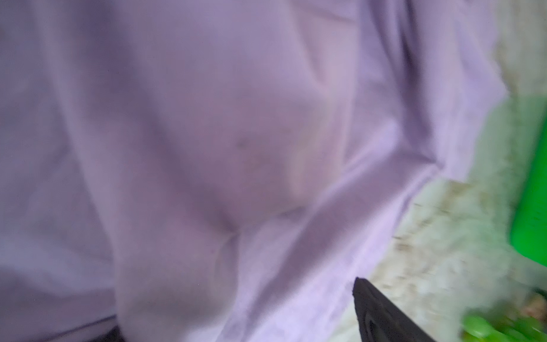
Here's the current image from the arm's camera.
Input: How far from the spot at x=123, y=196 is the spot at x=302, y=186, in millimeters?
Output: roughly 88 millimeters
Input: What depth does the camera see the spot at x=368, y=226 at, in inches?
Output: Around 6 inches.
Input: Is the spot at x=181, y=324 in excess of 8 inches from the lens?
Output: no
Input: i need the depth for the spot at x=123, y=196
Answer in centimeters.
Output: Its depth is about 8 centimeters.
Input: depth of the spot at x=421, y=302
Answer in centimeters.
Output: Approximately 20 centimeters.
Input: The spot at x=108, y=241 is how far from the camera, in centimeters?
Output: The camera is 8 centimeters from the spot at x=108, y=241.
